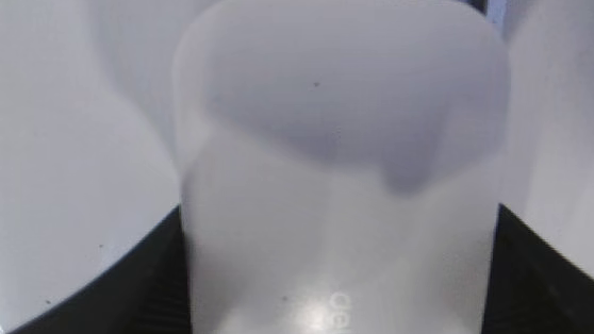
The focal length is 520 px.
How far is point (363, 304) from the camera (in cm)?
11.2
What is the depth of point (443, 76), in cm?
10.2
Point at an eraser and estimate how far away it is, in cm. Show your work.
Pixel: (341, 122)
Opposite edges: (182, 195), (497, 195)
Apparent size = 497 - 182 = 315 px
Physical size: about 6.4 cm
Distance from the camera = focal length * physical size / apparent size = 520 * 6.4 / 315 = 10.6 cm
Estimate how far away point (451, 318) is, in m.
0.113
